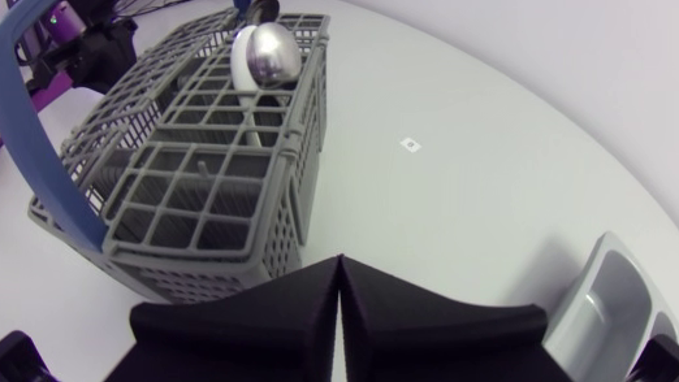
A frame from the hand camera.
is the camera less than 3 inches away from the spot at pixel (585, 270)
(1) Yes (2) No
2

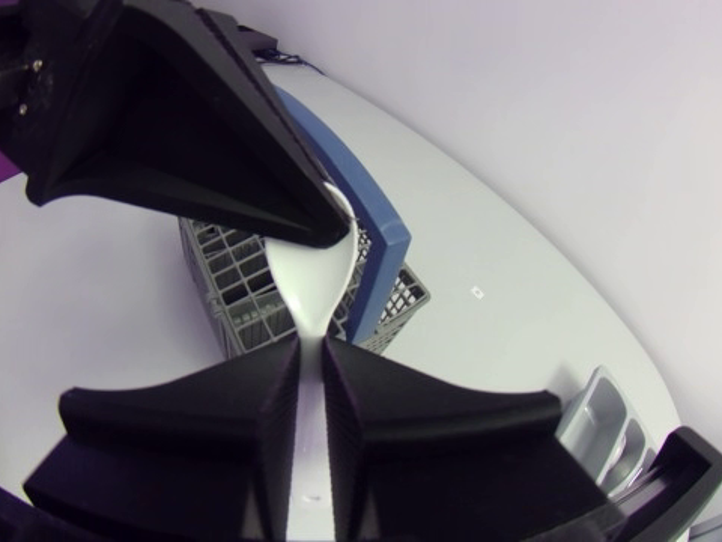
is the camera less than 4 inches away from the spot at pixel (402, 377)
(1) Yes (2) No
1

